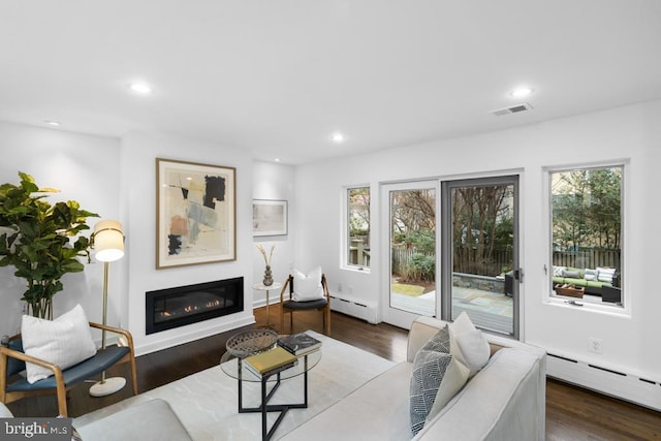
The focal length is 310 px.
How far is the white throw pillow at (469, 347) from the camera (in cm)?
179.1
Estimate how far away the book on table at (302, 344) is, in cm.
248.6
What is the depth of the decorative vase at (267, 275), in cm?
443.0
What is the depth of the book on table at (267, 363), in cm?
217.0
